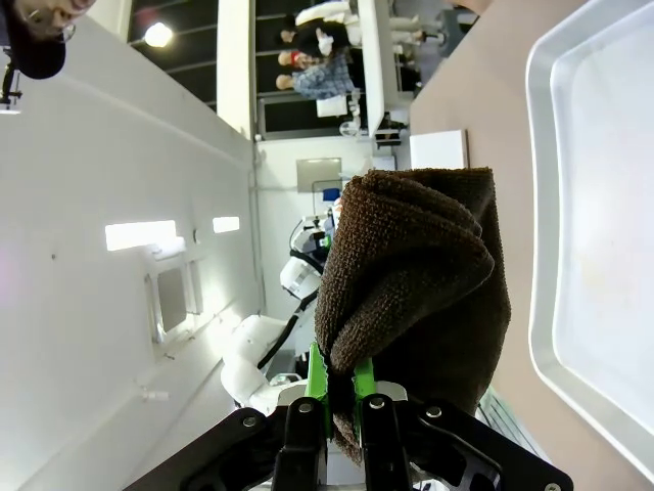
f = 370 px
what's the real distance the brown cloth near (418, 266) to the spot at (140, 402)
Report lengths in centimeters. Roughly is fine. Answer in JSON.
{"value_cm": 287}
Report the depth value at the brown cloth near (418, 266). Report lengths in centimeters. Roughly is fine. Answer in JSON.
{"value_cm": 12}
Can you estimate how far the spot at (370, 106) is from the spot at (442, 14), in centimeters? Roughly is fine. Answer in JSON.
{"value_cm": 74}
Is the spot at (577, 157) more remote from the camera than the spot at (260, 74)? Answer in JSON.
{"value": false}
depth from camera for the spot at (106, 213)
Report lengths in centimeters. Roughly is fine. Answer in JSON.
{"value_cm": 223}
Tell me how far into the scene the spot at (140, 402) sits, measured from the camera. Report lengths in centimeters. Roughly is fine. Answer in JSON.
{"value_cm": 237}
